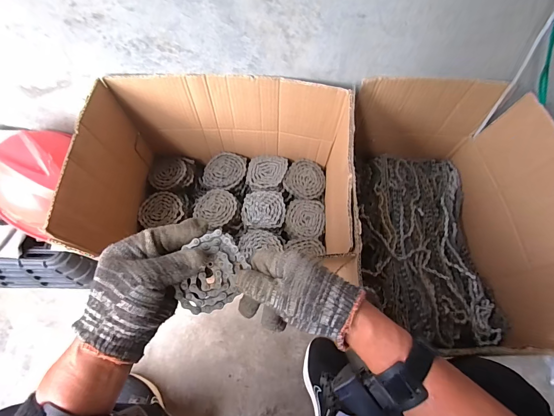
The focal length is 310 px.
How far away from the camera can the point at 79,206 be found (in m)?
0.507

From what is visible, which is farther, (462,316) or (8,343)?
(8,343)

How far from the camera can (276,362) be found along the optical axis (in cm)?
72.5

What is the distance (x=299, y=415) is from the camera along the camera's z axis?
0.679 m

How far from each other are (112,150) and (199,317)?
43.1cm

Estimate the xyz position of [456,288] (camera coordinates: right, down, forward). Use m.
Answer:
(0.360, 0.161, 0.615)

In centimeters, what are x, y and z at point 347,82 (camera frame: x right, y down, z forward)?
(12.8, -22.7, 55.3)

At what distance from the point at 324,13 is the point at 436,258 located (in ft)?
1.722

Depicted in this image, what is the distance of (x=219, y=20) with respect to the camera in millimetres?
453

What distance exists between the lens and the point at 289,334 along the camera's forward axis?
2.451 feet

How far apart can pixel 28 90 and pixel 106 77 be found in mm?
177

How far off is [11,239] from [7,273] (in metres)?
0.107

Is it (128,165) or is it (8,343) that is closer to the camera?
(128,165)

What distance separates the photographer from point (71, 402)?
0.251 m

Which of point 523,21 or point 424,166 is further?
point 424,166

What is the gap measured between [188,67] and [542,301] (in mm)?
740

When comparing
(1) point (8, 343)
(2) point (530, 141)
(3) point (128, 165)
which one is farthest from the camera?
(1) point (8, 343)

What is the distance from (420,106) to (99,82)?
599mm

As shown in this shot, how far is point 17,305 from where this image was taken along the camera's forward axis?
76.7 cm

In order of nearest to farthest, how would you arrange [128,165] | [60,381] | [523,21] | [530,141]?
1. [60,381]
2. [523,21]
3. [530,141]
4. [128,165]

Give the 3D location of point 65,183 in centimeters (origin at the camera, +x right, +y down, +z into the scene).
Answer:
(-32.3, -3.8, 46.7)

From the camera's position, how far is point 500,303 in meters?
0.616

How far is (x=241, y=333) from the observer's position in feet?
2.459
